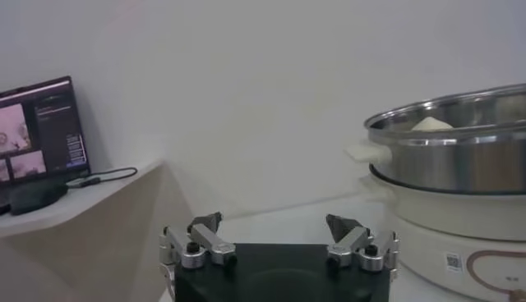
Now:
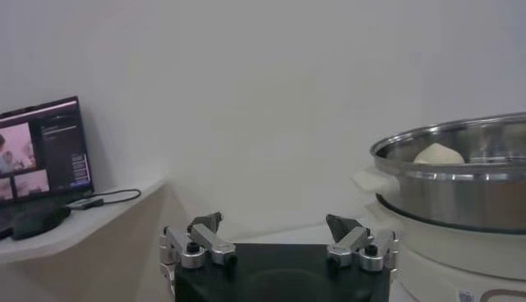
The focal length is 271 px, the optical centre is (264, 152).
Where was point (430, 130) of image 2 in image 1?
[423, 105]
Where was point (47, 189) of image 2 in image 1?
[43, 170]
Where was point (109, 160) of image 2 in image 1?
[105, 141]
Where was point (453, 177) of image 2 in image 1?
[444, 142]
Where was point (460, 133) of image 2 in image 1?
[453, 107]
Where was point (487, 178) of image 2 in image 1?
[477, 141]
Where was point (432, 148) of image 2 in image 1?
[426, 122]
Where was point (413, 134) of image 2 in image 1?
[407, 109]
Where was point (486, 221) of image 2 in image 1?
[474, 184]
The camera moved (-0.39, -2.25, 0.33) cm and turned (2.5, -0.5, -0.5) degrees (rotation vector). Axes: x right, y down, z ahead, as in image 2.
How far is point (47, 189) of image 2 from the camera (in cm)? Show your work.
In image 1: (43, 170)
Lens distortion: small
Corrected for the turn = (43, 170) rotated by (-2.5, 0.5, 0.5) degrees = (46, 180)
Shift in y = 180 - 189 = -9 px, too small to triangulate
Depth by eye ≈ 67.6 cm
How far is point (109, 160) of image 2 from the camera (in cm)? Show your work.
In image 1: (105, 141)
Lens distortion: small
Corrected for the turn = (105, 141) rotated by (-2.5, 0.5, 0.5) degrees = (108, 151)
Shift in y = 151 - 160 = -9 px, too small to triangulate
Depth by eye ≈ 71.2 cm
